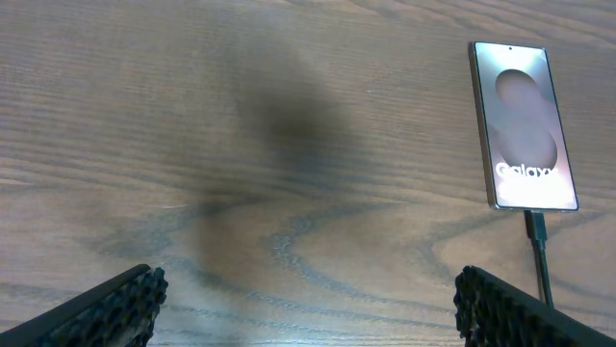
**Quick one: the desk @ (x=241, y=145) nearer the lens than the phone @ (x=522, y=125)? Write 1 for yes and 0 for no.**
1

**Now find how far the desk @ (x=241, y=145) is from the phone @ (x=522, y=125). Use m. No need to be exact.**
Approx. 0.25 m.

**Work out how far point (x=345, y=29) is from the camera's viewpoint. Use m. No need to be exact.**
Approx. 0.29 m.

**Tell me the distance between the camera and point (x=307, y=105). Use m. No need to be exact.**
Approx. 0.26 m.

